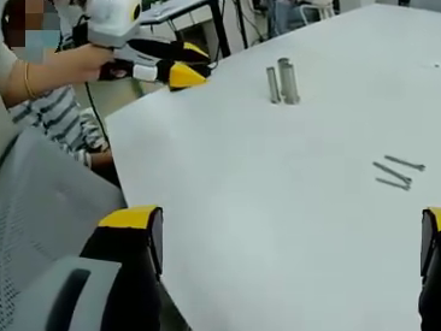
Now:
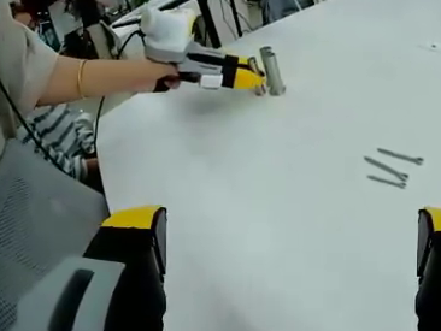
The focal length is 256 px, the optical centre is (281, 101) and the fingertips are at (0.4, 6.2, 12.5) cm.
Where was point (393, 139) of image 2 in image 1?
[398, 146]
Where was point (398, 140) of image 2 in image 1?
[403, 147]
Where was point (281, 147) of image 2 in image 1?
[296, 151]
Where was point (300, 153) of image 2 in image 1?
[314, 157]
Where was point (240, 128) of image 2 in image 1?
[252, 131]
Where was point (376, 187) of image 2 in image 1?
[383, 190]
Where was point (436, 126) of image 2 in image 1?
[437, 139]
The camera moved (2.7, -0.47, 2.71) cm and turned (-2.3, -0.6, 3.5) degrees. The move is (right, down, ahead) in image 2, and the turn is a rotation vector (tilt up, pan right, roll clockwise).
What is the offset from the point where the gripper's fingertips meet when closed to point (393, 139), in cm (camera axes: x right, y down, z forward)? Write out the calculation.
Match in image 1: (398, 146)
Lens distortion: too large to triangulate
Depth ~ 26.8 cm
Right of the camera ~ 12.7 cm
Down from the camera ~ 4.2 cm
From the fingertips = (right, down, depth) - fingertips = (12.7, 4.2, 26.8) - (0.4, 6.2, 12.5) = (12.3, -2.0, 14.3) cm
Would closing now pinch that exact spot? no
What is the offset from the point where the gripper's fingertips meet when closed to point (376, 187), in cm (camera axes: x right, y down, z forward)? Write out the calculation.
Match in image 1: (383, 190)
Lens distortion: too large to triangulate
Depth ~ 22.1 cm
Right of the camera ~ 9.1 cm
Down from the camera ~ 8.1 cm
From the fingertips = (right, down, depth) - fingertips = (9.1, 8.1, 22.1) - (0.4, 6.2, 12.5) = (8.7, 1.9, 9.6) cm
Would closing now pinch that exact spot? no
